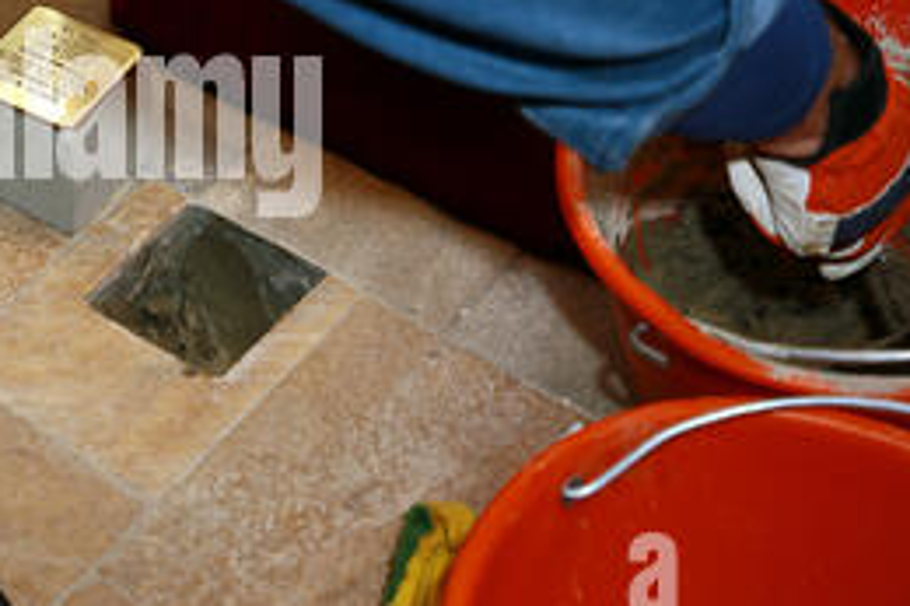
Q1. How wide must the gripper open to fit around the hole in floor?
A1. Looks like 0.11 metres.

Q2. Check the length of the hole in floor.
A2. Estimated 0.15 metres.

Q3. The hole in floor at (204,288) is how far from the yellow sponge at (425,562)?
A3. I get 0.27 metres.

